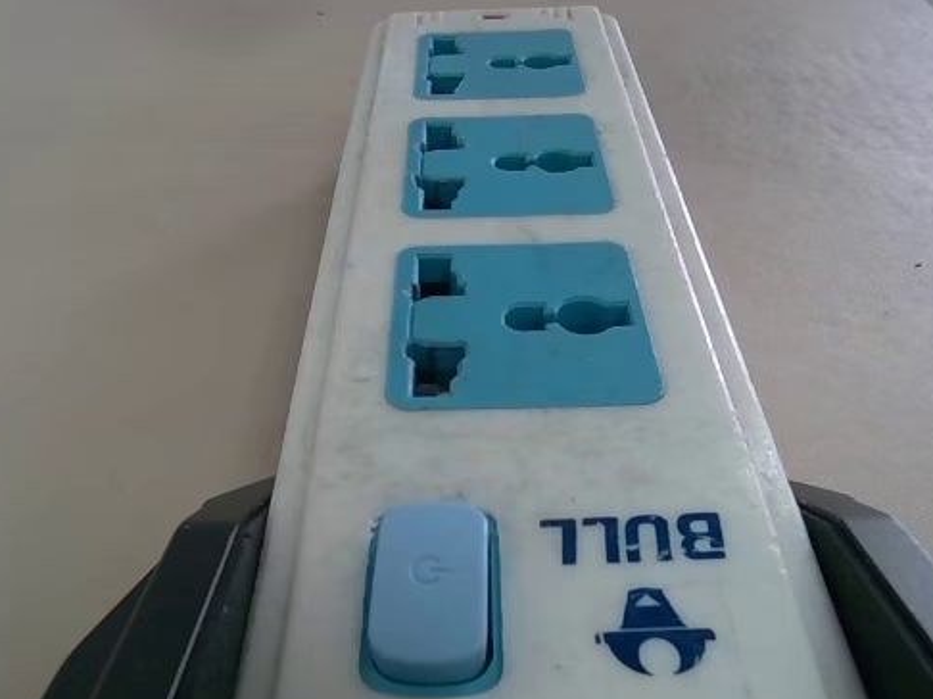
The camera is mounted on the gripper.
Depth reading at the blue switch? Use mm. Leave out the unit. 68
For a two-finger grasp, how wide is the blue switch? Use mm. Leave out the unit. 12
